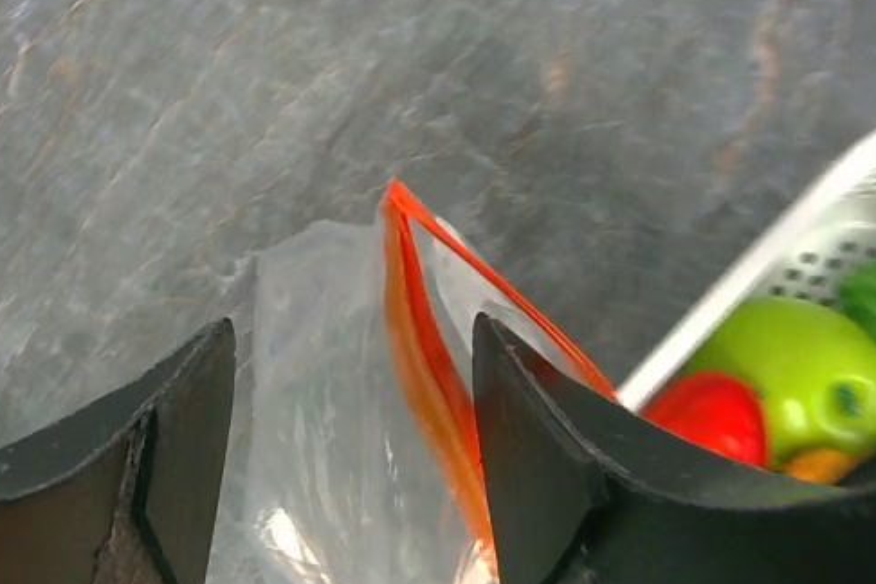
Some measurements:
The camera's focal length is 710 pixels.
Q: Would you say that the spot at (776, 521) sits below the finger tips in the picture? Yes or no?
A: Yes
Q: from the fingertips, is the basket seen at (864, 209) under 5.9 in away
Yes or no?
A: No
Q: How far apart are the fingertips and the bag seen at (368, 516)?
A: Roughly 10 in
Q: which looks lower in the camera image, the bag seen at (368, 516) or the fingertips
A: The bag seen at (368, 516)
